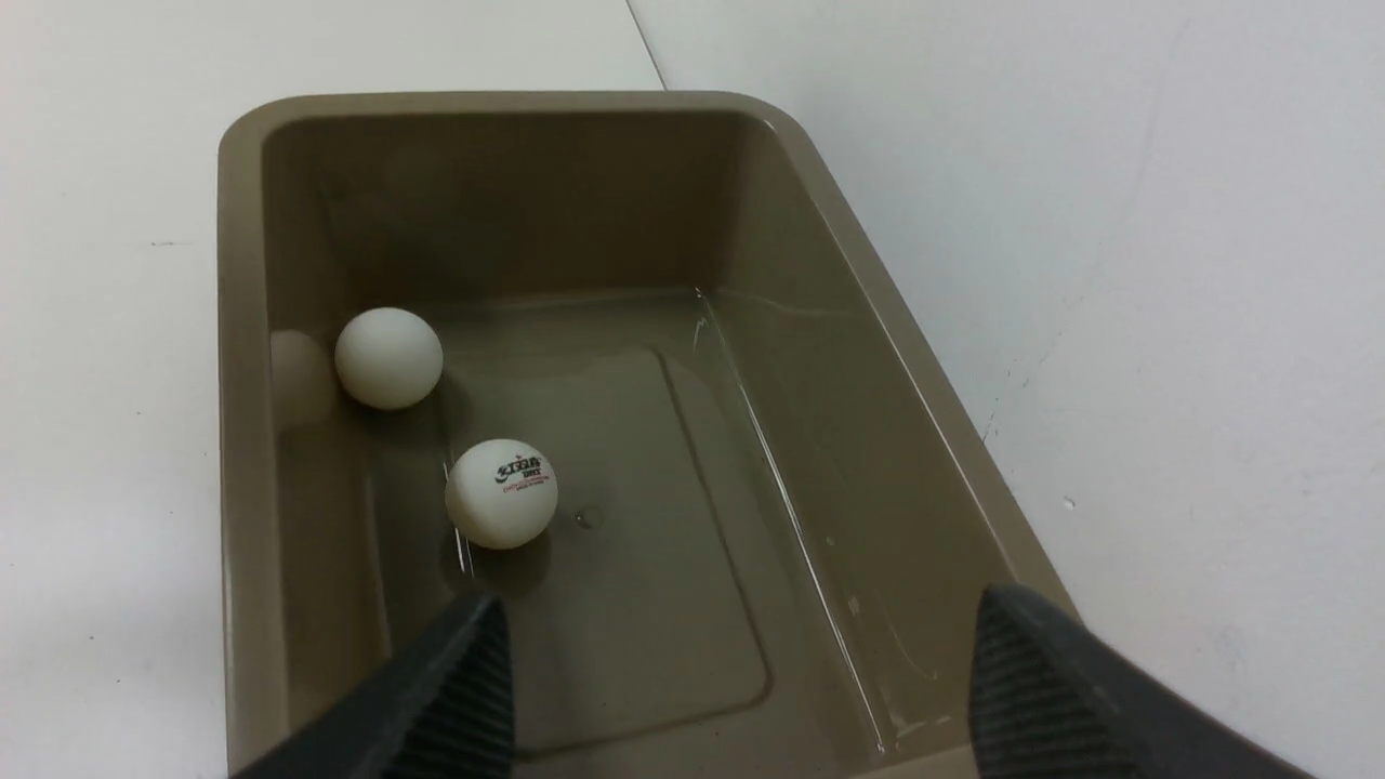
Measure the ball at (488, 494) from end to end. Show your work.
True size ~ 3.9 cm
Opposite edges: (446, 494), (557, 494)
Size in pixels = 557 - 446 = 111 px
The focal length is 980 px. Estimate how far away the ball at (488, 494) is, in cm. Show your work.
Depth = focal length * true size / size in pixels = 980 * 3.9 / 111 = 34.4 cm
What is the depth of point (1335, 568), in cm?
20.9
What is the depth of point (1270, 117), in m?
0.211
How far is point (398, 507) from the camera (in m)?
0.363
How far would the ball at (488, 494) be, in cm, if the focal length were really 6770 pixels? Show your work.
Depth = focal length * true size / size in pixels = 6770 * 3.9 / 111 = 237.9 cm
